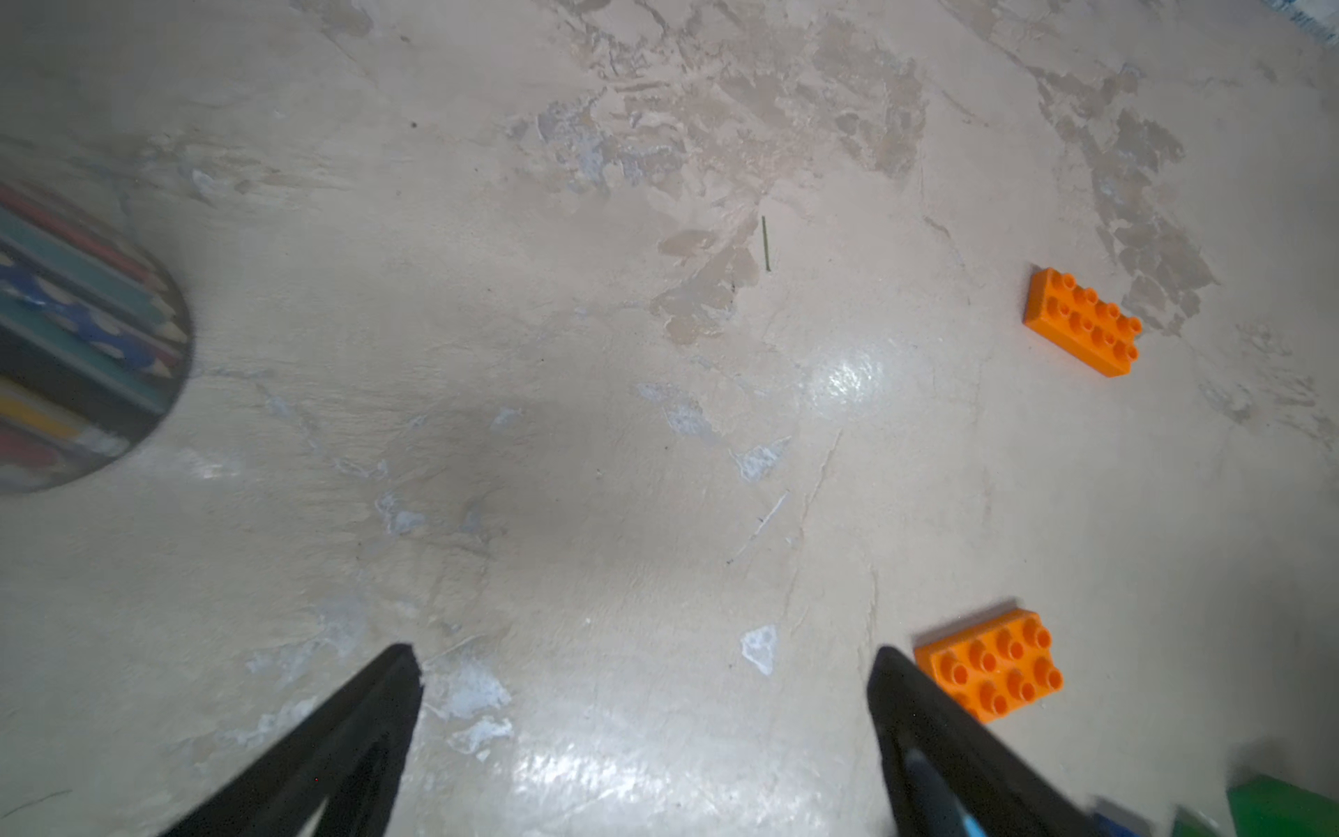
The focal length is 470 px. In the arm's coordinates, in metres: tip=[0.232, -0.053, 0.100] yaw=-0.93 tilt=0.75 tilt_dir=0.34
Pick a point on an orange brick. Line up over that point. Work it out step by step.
Orange brick: pixel (1085, 323)
Going straight down, the gripper lands at: (588, 606)
Offset right in the picture ~ 0.263 m
Offset up in the picture ~ 0.126 m
Picture right, in the arm's axes = (cos(yaw), sin(yaw)) = (cos(-0.93), sin(-0.93)) = (0.598, -0.802)
Picture up, in the arm's axes = (-sin(yaw), cos(yaw)) = (0.802, 0.598)
Move = offset right * picture right + offset up * picture up = 0.263 * (0.598, -0.802) + 0.126 * (0.802, 0.598) = (0.258, -0.136) m
Target = tip + move = (0.232, -0.053) + (0.258, -0.136) = (0.490, -0.189) m
Distance to move = sqrt(0.258**2 + (-0.136)**2) = 0.292 m
Already lined up (within 0.02 m)? 0.292 >= 0.02, so no
